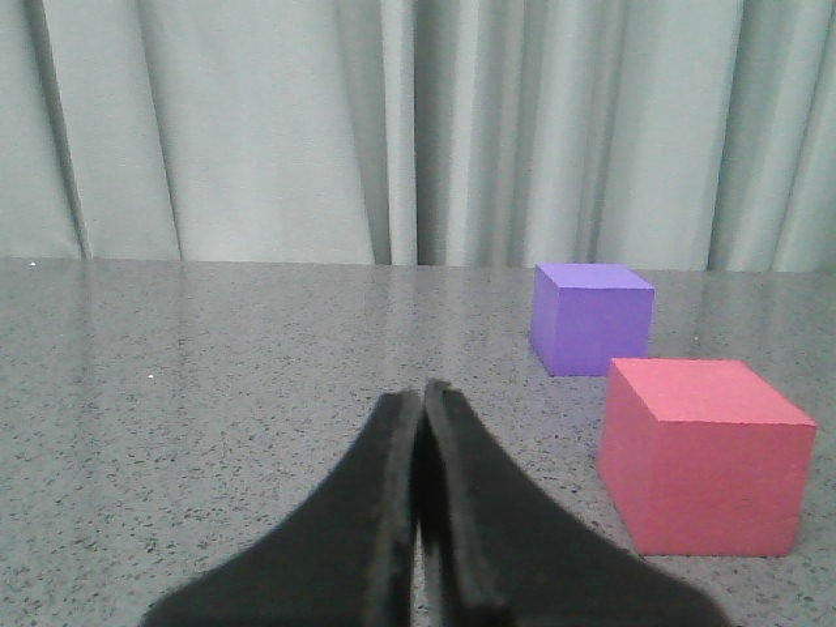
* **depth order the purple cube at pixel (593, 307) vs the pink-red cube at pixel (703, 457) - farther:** purple cube
